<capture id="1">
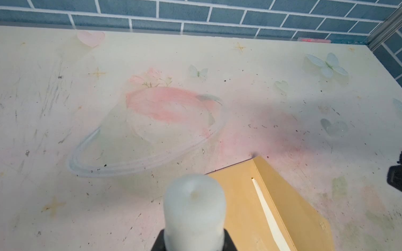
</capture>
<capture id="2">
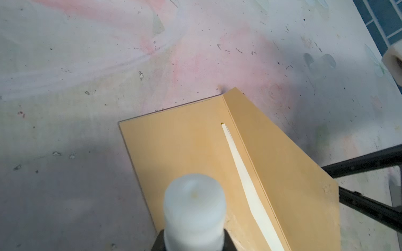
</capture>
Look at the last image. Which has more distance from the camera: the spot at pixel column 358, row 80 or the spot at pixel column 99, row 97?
the spot at pixel column 358, row 80

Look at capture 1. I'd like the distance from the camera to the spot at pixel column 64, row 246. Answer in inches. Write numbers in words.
eight inches

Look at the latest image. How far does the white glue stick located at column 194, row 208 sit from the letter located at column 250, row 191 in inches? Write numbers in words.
five inches

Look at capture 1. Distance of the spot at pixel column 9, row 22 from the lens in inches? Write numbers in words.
fourteen inches

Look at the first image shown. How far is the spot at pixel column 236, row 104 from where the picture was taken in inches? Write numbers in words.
fourteen inches

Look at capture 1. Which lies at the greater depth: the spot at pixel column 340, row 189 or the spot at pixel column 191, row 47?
the spot at pixel column 191, row 47

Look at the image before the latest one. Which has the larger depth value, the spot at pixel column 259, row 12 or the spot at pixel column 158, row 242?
the spot at pixel column 259, row 12

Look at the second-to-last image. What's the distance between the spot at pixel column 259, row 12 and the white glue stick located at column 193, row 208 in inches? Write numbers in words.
twenty-one inches

